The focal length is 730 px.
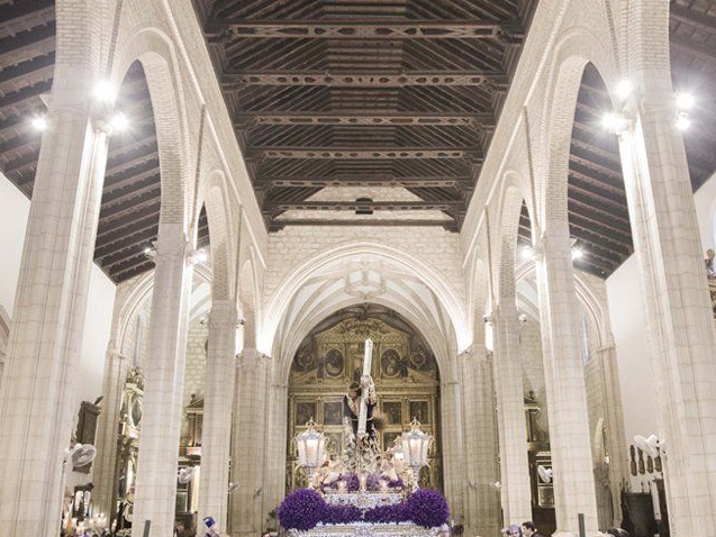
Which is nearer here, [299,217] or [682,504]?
[682,504]

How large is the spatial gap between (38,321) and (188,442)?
18.1 m

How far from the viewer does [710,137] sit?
12.4 meters

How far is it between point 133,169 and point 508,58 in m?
8.06

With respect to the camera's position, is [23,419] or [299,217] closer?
[23,419]

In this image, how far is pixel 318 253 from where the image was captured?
68.9ft

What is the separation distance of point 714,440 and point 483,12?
890 cm

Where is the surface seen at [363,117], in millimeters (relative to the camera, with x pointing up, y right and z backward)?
(3195, 124, -15320)

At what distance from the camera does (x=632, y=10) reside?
7729mm

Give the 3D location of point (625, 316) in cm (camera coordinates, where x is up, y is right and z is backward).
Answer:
(-121, 679, -1814)

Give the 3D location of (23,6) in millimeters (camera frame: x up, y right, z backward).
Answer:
(3753, -4781, -10561)

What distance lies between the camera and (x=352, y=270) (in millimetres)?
23624

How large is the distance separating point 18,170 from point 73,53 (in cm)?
704

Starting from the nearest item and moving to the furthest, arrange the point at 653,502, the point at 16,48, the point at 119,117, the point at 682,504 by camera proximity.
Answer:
the point at 682,504, the point at 119,117, the point at 16,48, the point at 653,502

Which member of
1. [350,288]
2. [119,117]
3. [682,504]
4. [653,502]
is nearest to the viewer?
[682,504]

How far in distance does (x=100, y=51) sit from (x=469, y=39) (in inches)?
312

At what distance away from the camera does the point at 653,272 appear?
7046 millimetres

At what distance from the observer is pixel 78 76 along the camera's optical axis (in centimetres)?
759

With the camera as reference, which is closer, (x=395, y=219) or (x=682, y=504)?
(x=682, y=504)

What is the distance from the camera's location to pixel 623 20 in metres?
7.88

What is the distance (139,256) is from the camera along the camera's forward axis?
19.6 meters

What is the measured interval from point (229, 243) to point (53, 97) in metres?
8.07

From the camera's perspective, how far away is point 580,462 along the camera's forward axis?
10378 millimetres
